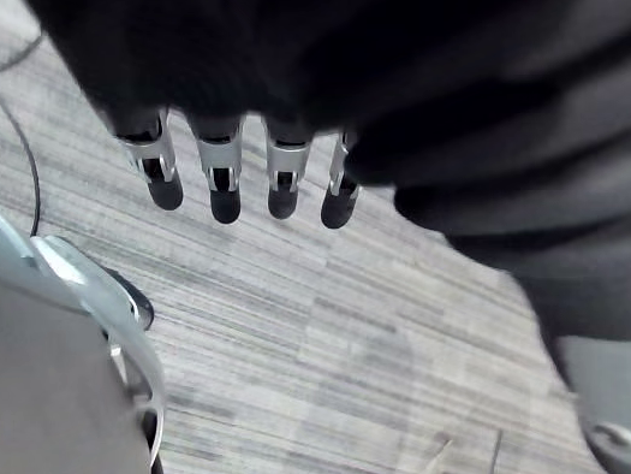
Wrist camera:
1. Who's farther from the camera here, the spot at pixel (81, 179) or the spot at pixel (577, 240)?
spot at pixel (81, 179)
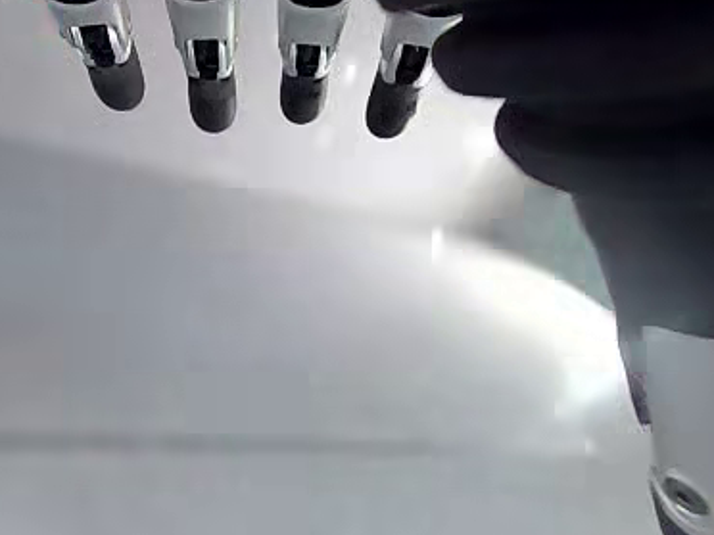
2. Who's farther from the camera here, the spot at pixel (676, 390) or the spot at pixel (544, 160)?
spot at pixel (676, 390)
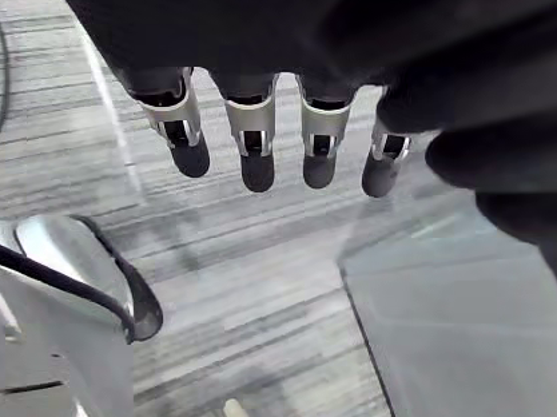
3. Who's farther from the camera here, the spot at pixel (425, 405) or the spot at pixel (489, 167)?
spot at pixel (425, 405)
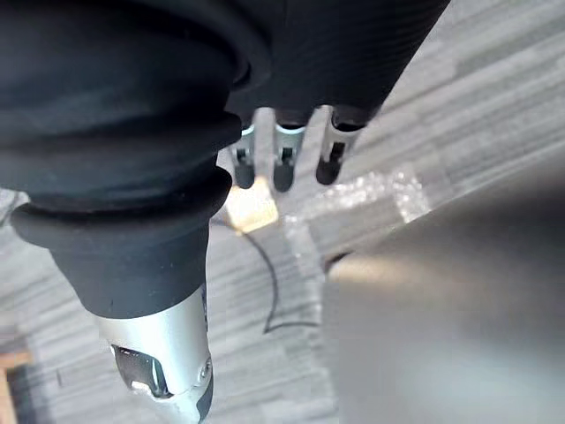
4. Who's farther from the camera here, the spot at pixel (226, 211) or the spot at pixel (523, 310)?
spot at pixel (226, 211)
